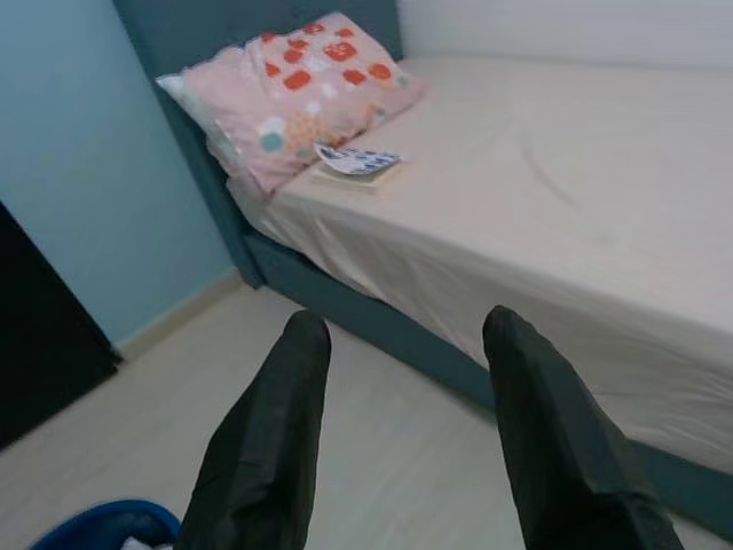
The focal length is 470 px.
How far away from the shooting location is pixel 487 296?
726mm

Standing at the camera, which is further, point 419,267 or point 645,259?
point 419,267

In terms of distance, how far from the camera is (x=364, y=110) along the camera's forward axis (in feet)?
3.73

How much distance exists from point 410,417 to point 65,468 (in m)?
0.74

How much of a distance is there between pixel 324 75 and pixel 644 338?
896mm

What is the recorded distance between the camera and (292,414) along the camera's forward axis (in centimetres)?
7.2

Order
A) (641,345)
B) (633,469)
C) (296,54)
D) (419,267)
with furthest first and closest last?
(296,54) > (419,267) > (641,345) > (633,469)

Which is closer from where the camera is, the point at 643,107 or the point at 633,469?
the point at 633,469

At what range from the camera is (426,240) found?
78.5 centimetres

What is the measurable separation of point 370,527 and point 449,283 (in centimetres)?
44.4

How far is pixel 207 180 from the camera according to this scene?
3.923ft

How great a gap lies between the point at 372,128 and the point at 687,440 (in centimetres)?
89.7

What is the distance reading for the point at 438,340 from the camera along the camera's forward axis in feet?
2.94

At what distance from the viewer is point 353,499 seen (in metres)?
0.85

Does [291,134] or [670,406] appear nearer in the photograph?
[670,406]

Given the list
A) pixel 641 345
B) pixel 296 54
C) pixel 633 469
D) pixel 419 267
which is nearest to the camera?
pixel 633 469

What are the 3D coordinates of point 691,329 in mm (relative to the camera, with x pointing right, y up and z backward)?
(366, -62, -533)

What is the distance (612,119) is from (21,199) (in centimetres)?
120.7

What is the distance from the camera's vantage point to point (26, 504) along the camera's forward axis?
941 millimetres

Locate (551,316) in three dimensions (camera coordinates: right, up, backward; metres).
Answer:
(0.250, -0.058, -0.647)

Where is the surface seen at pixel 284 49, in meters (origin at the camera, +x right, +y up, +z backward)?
(-0.206, 0.539, -1.120)

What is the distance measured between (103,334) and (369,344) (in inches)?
26.21

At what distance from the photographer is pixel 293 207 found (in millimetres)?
1015
